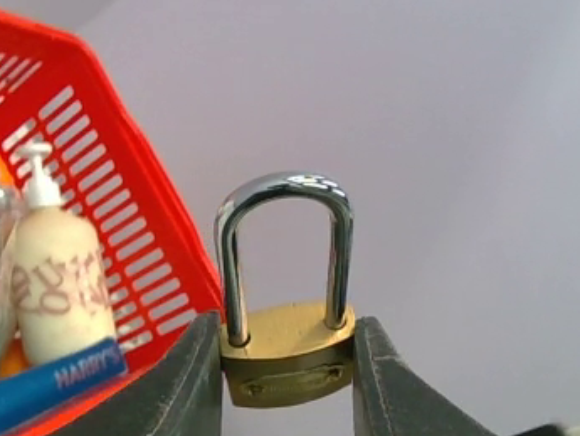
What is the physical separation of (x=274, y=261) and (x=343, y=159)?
0.160 meters

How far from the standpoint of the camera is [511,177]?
2.441 ft

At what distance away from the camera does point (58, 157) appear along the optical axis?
0.636 meters

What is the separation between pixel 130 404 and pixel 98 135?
56.0 centimetres

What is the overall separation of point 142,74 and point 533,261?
22.05 inches

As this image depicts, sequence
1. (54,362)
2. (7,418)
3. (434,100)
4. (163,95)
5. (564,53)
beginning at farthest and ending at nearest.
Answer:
1. (163,95)
2. (434,100)
3. (564,53)
4. (54,362)
5. (7,418)

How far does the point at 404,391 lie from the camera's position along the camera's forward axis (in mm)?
97

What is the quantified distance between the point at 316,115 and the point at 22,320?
1.404ft

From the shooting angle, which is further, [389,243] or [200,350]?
[389,243]

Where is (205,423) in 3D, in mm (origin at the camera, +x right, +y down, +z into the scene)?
(-14, 34, 109)

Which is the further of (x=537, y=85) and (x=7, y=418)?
(x=537, y=85)

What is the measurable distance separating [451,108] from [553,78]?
0.381 feet

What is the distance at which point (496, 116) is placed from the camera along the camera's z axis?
747mm

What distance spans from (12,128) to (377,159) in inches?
15.84

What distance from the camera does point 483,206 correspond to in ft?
2.484

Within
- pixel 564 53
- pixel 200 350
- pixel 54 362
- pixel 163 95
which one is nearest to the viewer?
pixel 200 350

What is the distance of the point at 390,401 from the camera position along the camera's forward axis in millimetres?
94

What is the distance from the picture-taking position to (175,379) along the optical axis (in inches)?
4.11

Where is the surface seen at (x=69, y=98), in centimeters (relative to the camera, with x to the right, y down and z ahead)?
(-20.6, -11.1, 63.0)

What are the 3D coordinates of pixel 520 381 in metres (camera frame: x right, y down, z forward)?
(0.270, 0.191, 0.753)

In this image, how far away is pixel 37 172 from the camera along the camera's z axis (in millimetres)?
582

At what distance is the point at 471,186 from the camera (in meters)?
0.760

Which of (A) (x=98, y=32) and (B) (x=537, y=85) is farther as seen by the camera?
(A) (x=98, y=32)
